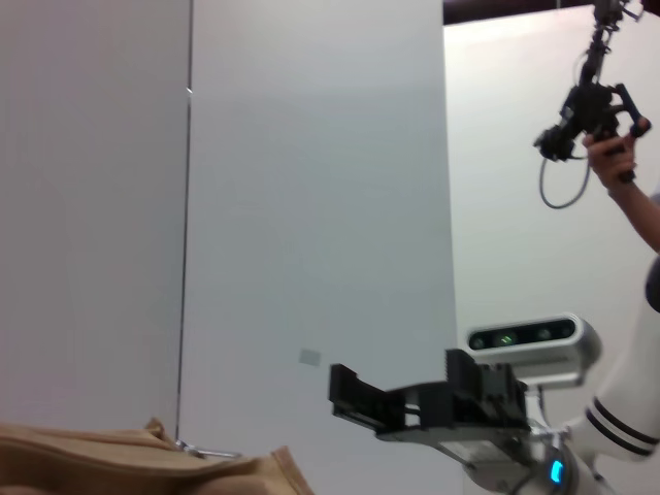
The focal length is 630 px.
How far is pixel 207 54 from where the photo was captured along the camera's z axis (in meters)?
0.984

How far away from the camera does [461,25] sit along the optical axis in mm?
2045

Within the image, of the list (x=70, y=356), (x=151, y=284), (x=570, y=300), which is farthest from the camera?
(x=570, y=300)

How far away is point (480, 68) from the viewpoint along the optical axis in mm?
2032

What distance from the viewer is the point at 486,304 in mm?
1994

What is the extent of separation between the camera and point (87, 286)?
2.467 feet

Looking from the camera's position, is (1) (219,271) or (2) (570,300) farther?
(2) (570,300)

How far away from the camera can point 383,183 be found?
34.65 inches

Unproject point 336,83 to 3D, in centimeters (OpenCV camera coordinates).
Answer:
(2.0, -24.5, 92.1)

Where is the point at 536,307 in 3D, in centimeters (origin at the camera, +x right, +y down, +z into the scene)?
(66.0, 17.8, 195.4)

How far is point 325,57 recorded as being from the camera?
0.932 meters

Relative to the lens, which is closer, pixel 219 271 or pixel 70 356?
pixel 70 356

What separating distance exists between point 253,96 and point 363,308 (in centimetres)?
36.5

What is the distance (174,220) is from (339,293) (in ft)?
0.879

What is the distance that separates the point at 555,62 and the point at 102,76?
5.166 feet

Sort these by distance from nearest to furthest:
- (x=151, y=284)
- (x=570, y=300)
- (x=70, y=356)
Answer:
(x=70, y=356), (x=151, y=284), (x=570, y=300)

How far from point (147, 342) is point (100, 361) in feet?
0.303

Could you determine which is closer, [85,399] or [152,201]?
[85,399]

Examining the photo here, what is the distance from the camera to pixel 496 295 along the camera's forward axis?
1.990m

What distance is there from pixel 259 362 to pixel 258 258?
0.149 meters

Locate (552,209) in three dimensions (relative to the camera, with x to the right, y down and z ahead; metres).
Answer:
(0.719, -0.127, 1.984)

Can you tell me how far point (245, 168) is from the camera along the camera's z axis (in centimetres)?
93.9
